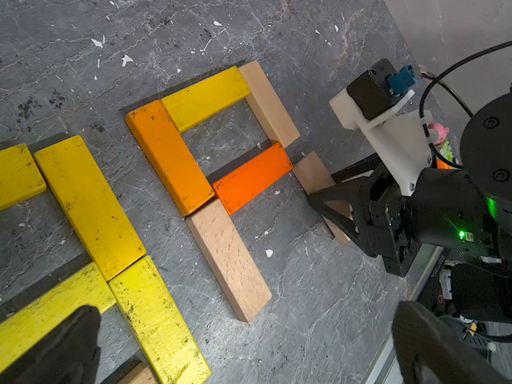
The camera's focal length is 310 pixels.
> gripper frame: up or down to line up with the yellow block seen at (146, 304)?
down
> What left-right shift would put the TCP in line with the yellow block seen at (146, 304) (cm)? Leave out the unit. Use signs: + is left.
6.7
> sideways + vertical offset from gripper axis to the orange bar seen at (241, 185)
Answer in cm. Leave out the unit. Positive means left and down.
0.5, 5.8
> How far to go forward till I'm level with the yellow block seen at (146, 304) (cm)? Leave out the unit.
7.8
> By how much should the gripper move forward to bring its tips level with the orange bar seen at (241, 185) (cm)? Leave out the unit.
16.8
